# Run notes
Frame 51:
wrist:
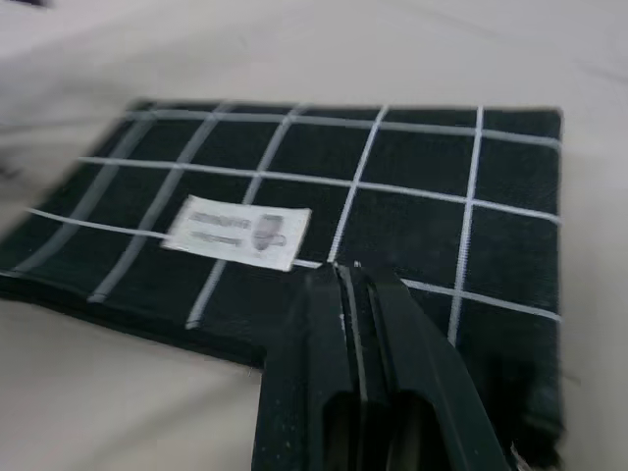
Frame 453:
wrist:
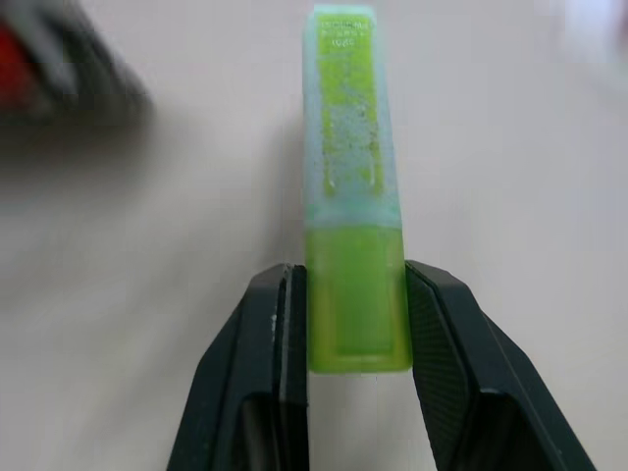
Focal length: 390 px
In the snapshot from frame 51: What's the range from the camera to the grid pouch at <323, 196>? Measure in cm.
around 14.6 cm
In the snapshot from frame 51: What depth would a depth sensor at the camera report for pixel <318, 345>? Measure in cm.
around 6.4 cm
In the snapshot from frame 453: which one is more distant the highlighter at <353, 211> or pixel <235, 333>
the highlighter at <353, 211>
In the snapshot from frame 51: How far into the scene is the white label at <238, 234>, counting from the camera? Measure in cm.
around 15.4 cm
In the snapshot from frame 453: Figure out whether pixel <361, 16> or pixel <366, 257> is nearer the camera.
pixel <366, 257>
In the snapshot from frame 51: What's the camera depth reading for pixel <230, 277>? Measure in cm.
around 14.3 cm
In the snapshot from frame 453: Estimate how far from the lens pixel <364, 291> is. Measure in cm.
around 8.6 cm
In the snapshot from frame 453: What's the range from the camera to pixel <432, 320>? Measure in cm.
around 7.3 cm
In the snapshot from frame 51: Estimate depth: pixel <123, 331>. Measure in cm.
around 14.0 cm
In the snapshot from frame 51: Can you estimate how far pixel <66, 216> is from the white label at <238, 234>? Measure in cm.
around 9.4 cm
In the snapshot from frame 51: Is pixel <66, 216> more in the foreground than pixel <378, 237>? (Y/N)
N
